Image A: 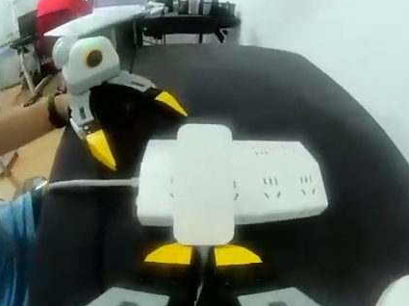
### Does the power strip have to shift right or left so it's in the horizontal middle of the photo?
Left.

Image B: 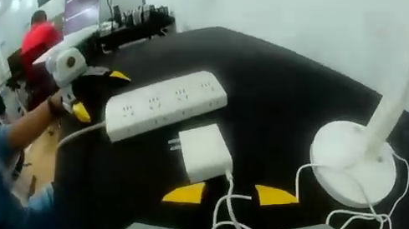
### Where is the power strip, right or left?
Left.

